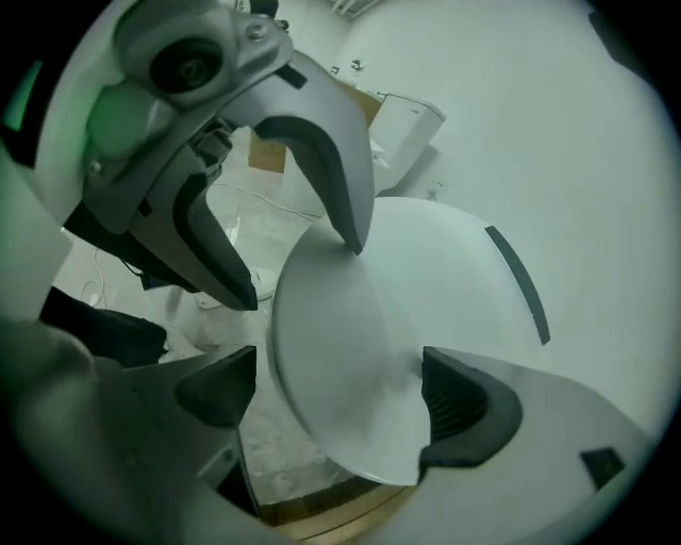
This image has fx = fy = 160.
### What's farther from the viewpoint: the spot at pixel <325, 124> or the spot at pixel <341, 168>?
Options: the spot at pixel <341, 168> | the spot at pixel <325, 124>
the spot at pixel <341, 168>

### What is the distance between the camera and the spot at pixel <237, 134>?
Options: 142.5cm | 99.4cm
99.4cm

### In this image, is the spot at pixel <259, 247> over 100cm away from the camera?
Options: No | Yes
No

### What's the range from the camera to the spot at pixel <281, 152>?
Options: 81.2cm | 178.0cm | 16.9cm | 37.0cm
81.2cm

